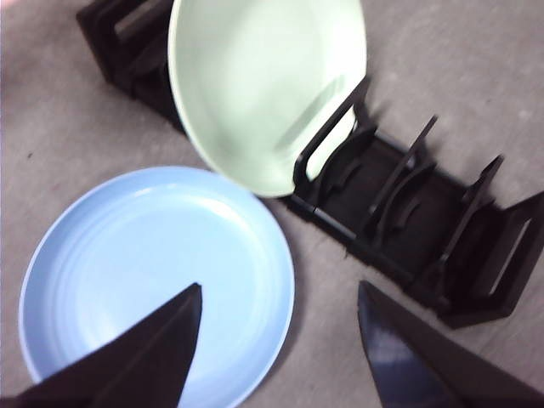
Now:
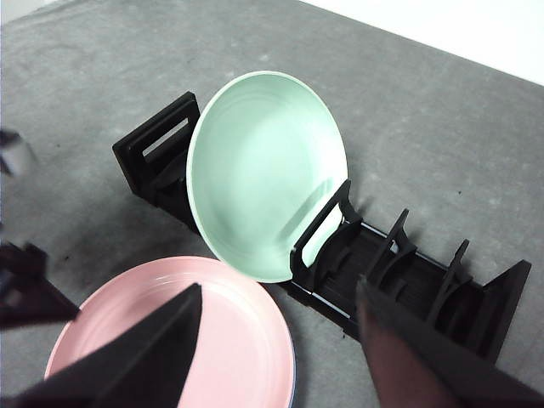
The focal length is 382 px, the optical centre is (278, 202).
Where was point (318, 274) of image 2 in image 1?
[323, 188]
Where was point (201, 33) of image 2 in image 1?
out of view
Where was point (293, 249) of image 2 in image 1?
[298, 159]
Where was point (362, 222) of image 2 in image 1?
[376, 131]
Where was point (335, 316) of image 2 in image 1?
[338, 235]
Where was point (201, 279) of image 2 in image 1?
[189, 187]
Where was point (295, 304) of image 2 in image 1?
[295, 219]
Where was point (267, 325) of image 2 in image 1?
[263, 242]
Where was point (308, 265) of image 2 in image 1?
[312, 178]
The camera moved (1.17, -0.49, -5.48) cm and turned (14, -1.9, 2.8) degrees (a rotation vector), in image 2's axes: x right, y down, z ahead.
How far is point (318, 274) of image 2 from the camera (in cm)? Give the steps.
Match in image 1: (323, 188)
Lens distortion: small
Corrected for the turn = (323, 188) rotated by (-14, 1.9, -2.8) degrees = (339, 280)
Shift in x = 339 - 318 = 21 px
Pixels from centre = 339 - 278 = 61 px
Depth = (focal length * move right - pixels from centre * move ahead) / shift = (382 * 1.17 - 61 * (-5.48)) / 21 = (446.94 - (-334.28)) / 21 = 781.22 / 21 = 37.2 cm
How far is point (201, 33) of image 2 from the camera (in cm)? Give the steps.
Match in image 1: out of view, so can't triangulate
Depth ≈ 68.7 cm
